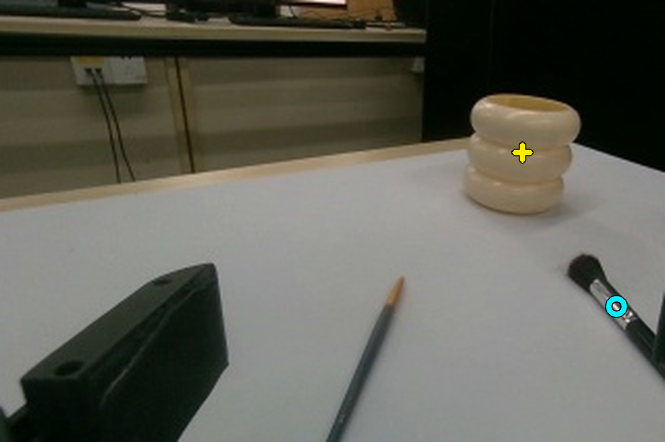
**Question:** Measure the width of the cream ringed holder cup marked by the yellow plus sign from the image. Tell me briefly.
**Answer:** Just about 9.6 centimeters.

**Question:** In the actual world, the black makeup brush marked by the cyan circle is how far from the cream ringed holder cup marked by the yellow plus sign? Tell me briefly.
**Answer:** Around 17.3 centimeters, point to point.

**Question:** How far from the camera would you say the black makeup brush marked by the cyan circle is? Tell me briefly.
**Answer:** Close to 29.9 centimeters.

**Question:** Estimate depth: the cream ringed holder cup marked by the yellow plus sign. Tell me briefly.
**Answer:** Estimated at 41.3 centimeters.

